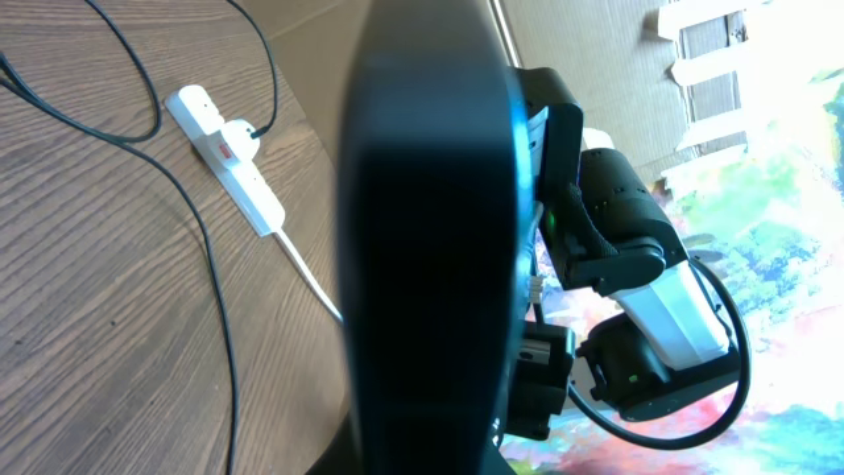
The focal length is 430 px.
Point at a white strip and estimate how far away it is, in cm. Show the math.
Pixel: (716, 63)
Opposite edges: (673, 75), (748, 55)
Size in the image = √((748 − 673)² + (75 − 55)²) = 78 px
True size ≈ 14.8 cm
Distance = focal length × true size / size in the image = 430 × 14.8 / 78 = 81.6 cm
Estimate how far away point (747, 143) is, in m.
0.940
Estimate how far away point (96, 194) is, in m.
0.368
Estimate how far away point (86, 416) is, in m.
0.300
